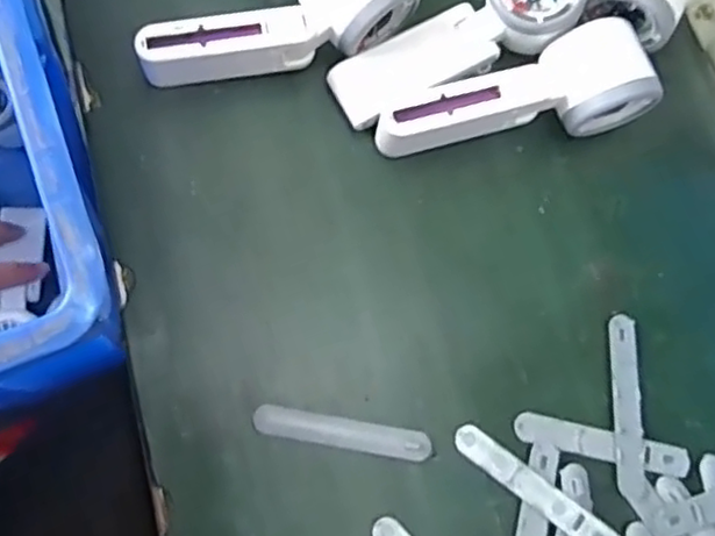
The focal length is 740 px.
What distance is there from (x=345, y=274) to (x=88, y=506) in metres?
0.221

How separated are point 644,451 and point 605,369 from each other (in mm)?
46

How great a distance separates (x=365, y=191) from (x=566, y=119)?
0.129 meters

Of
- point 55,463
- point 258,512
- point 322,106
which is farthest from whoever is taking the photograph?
point 55,463

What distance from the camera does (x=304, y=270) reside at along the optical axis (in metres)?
0.429

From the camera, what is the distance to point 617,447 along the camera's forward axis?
1.411 ft

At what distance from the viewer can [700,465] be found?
436 millimetres

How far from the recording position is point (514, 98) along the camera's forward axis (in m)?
0.423

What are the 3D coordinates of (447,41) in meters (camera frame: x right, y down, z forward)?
(0.055, -0.142, 0.446)

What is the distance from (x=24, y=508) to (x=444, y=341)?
289 mm

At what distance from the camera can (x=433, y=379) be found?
428 millimetres

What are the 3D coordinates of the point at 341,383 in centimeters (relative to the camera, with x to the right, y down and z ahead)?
(-1.0, 6.0, 41.9)

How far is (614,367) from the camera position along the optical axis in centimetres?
44.1

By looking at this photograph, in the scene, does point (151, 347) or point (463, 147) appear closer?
point (151, 347)

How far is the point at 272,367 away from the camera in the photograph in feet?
1.359

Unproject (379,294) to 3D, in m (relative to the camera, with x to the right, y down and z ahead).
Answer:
(0.012, 0.013, 0.432)

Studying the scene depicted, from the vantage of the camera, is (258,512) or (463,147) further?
(463,147)

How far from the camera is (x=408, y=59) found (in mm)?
442

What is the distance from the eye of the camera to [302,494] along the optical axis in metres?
0.407

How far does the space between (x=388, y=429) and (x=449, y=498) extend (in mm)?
47

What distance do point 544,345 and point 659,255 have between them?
0.304 feet

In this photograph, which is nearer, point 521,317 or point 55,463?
point 521,317

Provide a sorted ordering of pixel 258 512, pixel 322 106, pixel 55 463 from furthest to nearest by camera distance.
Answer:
pixel 55 463 > pixel 322 106 > pixel 258 512
